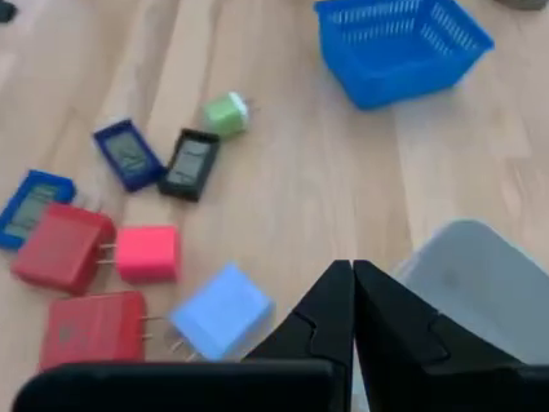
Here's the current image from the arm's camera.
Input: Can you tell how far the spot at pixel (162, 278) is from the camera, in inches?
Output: About 12.2 in.
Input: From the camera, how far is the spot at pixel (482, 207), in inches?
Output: About 14.3 in.
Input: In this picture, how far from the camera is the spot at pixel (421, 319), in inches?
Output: About 2.7 in.
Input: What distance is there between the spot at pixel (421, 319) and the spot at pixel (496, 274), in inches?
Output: About 9.7 in.
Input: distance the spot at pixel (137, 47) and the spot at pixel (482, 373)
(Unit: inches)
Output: About 18.6 in.
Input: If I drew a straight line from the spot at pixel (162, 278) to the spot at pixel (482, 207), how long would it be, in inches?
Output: About 11.0 in.
